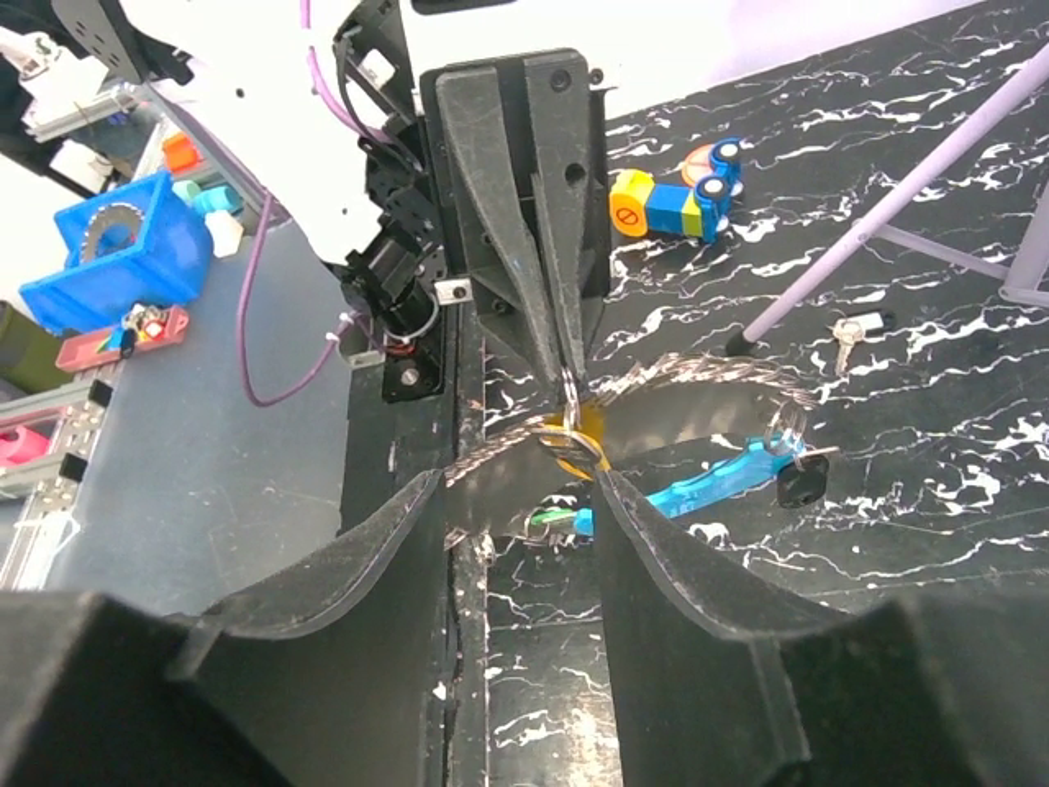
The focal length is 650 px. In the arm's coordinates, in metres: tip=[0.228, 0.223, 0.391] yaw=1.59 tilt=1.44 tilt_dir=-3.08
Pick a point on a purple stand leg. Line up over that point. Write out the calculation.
Purple stand leg: at (1013, 90)
Where the gripper would land: (686, 703)
Offset right in the picture ≈ 0.230 m
Offset up in the picture ≈ 0.260 m
Picture right, in the arm's axes = (cos(yaw), sin(yaw)) = (cos(1.59), sin(1.59)) = (-0.019, 1.000)
Picture up, in the arm's axes = (-sin(yaw), cos(yaw)) = (-1.000, -0.019)
Move = offset right * picture right + offset up * picture up = 0.230 * (-0.019, 1.000) + 0.260 * (-1.000, -0.019) = (-0.264, 0.225) m
New position = tip + move = (0.228, 0.223) + (-0.264, 0.225) = (-0.036, 0.448) m
Distance to move = sqrt((-0.264)^2 + 0.225^2) = 0.347 m
Already lined up (within 0.02 m)? 0.347 >= 0.02, so no
